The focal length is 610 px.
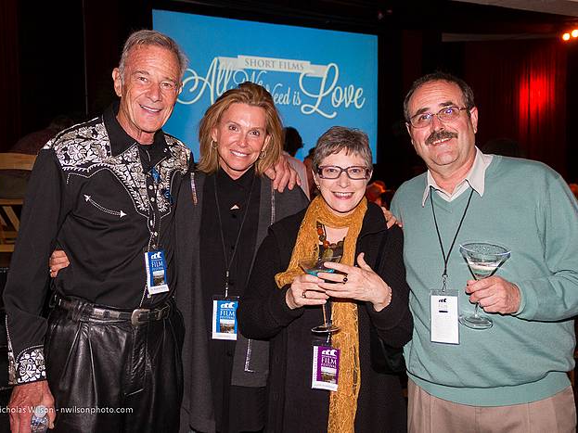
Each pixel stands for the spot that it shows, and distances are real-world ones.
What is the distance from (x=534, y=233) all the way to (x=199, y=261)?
4.60ft

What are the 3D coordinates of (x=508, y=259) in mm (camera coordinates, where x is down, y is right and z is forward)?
(161, 830, 2278)

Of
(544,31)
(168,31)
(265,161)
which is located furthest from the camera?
(544,31)

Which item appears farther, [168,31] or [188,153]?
[168,31]

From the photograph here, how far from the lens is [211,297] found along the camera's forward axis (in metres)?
2.70

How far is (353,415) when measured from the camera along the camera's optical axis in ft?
7.81

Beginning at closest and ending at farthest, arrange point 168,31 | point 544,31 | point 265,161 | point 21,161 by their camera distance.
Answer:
point 265,161 < point 21,161 < point 168,31 < point 544,31

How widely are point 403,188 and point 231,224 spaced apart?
0.81 metres

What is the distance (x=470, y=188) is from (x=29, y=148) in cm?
538

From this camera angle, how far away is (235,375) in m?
2.68

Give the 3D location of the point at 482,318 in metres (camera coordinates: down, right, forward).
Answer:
(0.38, 0.72, 2.25)

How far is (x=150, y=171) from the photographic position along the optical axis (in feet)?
8.53

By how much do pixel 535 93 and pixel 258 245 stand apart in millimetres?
14508

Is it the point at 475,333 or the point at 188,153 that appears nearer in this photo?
the point at 475,333

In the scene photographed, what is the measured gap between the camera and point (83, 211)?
241 centimetres

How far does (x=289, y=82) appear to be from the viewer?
9424mm

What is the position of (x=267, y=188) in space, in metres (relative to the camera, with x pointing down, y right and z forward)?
(-0.13, -0.10, 2.88)

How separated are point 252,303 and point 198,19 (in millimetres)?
6989

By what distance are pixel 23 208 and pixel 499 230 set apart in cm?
181

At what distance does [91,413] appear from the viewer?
2.40 meters

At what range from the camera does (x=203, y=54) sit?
8.67 metres

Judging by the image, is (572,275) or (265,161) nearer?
(572,275)

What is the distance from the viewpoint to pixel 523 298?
7.04 ft
